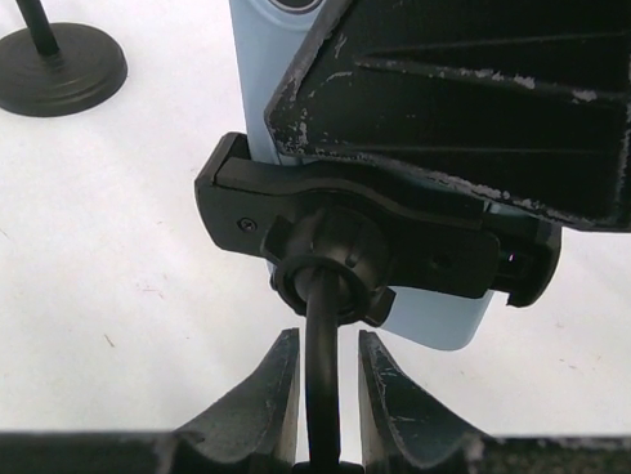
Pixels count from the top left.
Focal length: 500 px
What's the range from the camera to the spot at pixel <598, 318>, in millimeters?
about 325 millimeters
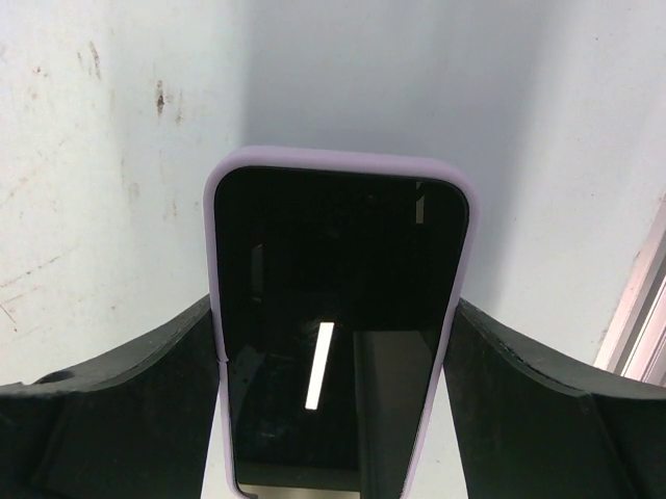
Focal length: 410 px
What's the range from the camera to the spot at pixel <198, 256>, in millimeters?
about 150 millimeters
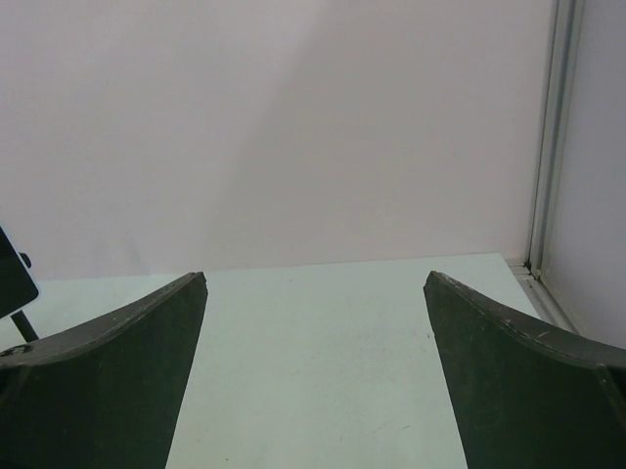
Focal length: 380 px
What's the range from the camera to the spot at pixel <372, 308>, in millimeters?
about 660 millimeters
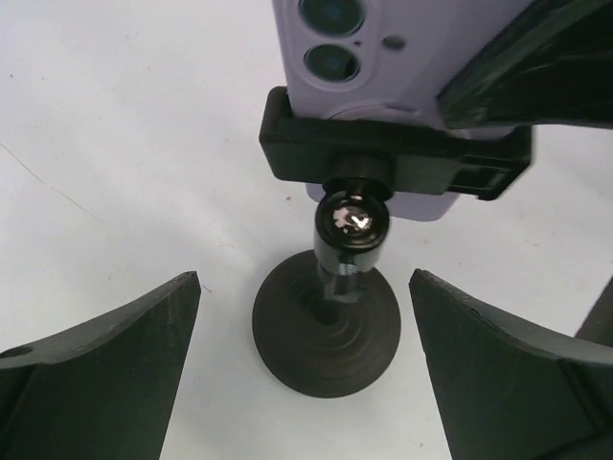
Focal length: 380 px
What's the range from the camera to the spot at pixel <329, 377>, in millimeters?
about 265 millimeters
